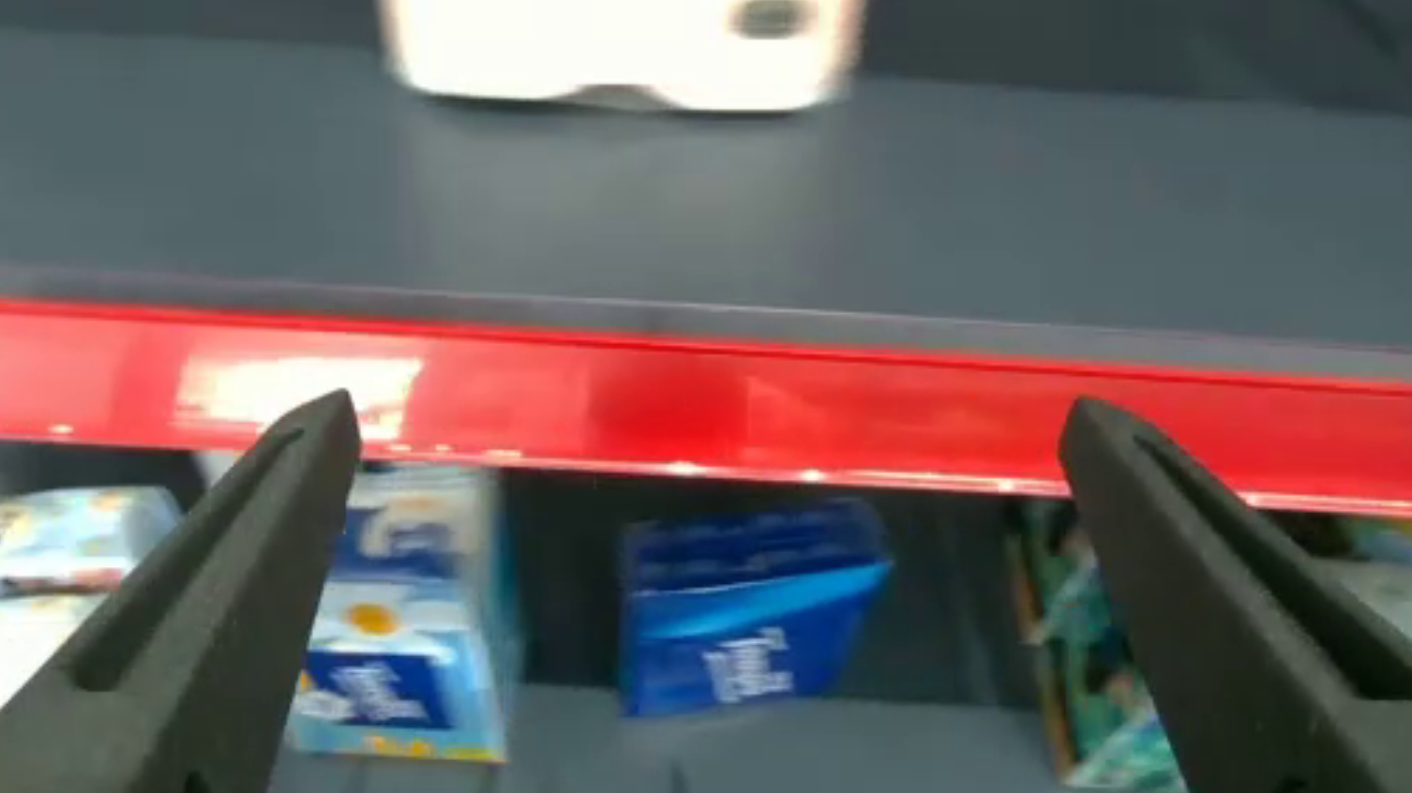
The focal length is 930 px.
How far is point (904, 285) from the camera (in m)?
0.267
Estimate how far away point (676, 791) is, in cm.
60.5
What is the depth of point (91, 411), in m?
0.260
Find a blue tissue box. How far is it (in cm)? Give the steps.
Pixel: (755, 586)
Endpoints: (624, 623), (875, 591)
Span in the image = sqrt((875 - 624)^2 + (623 - 591)^2) = 253 px
Physical span: about 14.9 cm
Depth = focal length * physical span / span in the image = 930 * 14.9 / 253 = 54.8 cm
